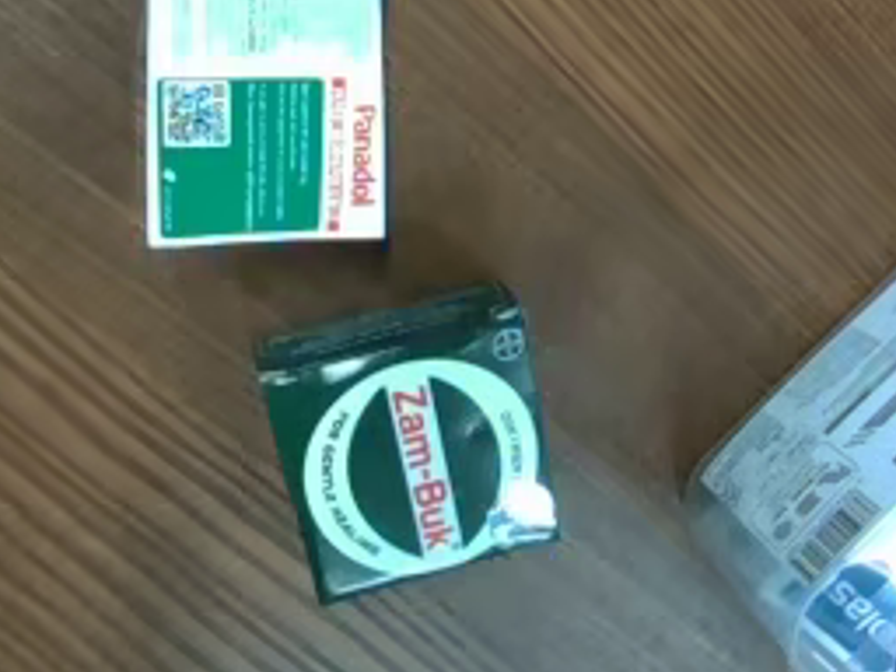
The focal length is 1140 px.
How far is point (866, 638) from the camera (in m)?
0.26
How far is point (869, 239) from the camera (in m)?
0.30
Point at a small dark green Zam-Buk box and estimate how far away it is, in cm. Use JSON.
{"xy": [404, 400], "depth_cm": 25.7}
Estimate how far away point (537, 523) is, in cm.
27.2
